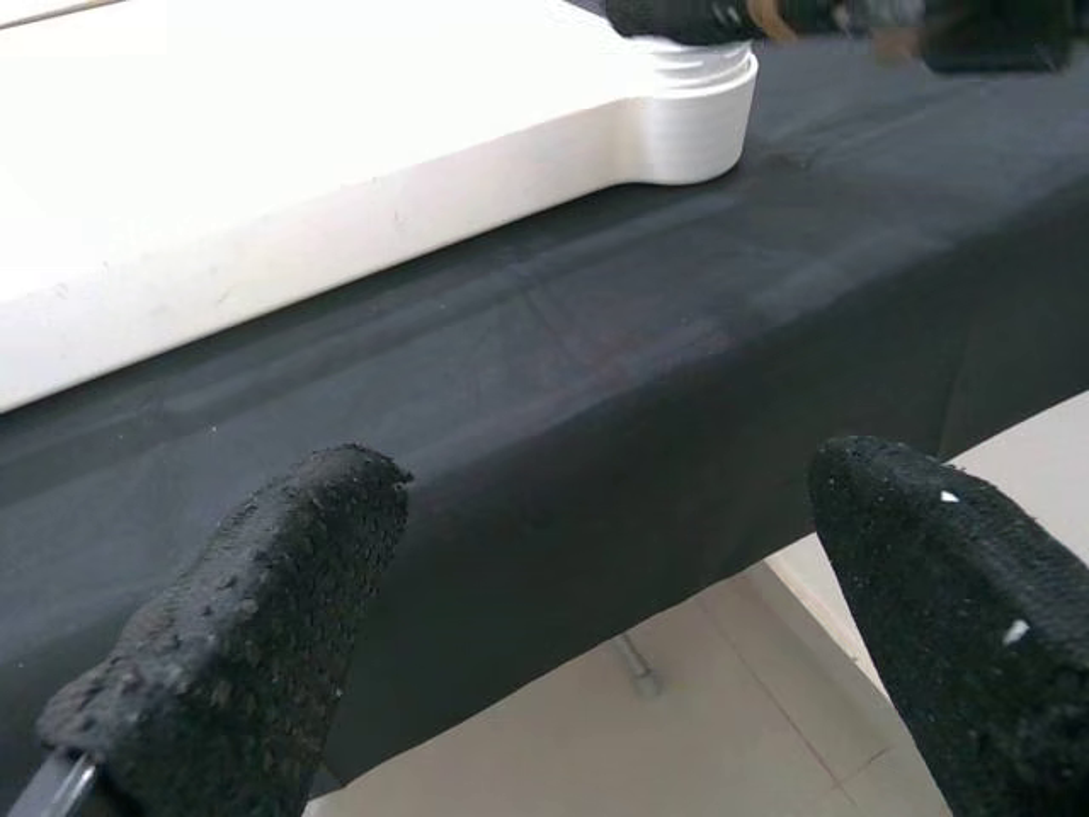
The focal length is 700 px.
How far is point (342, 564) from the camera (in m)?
0.081
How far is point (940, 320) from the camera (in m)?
0.215
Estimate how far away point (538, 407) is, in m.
0.181
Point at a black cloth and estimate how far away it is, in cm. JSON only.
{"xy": [606, 382], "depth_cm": 18.5}
